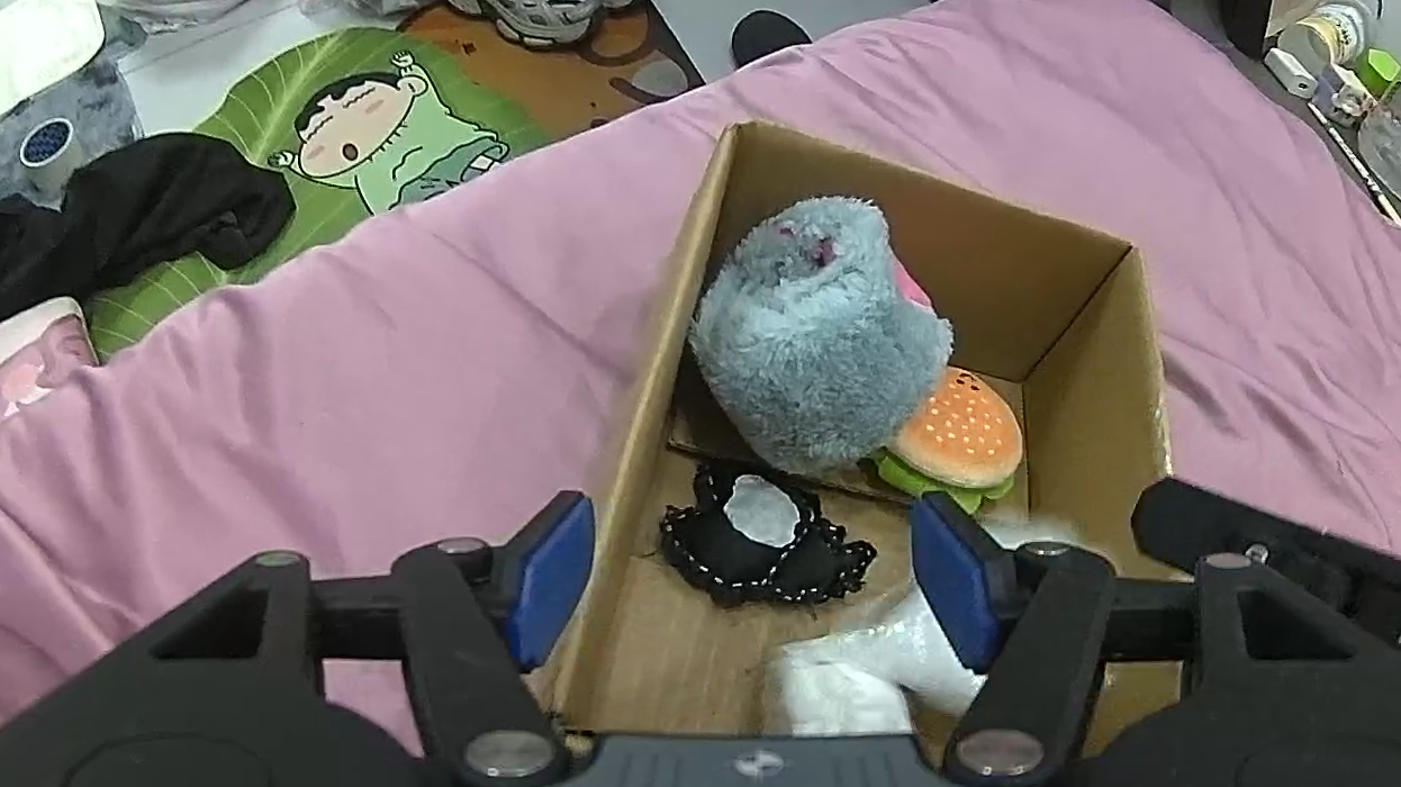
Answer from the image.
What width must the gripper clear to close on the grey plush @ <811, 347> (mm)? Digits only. 62
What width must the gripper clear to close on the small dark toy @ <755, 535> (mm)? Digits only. 56
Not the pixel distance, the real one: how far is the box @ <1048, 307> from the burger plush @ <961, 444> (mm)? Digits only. 66
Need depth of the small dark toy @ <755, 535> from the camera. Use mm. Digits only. 260
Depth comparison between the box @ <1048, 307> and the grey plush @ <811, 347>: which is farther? box
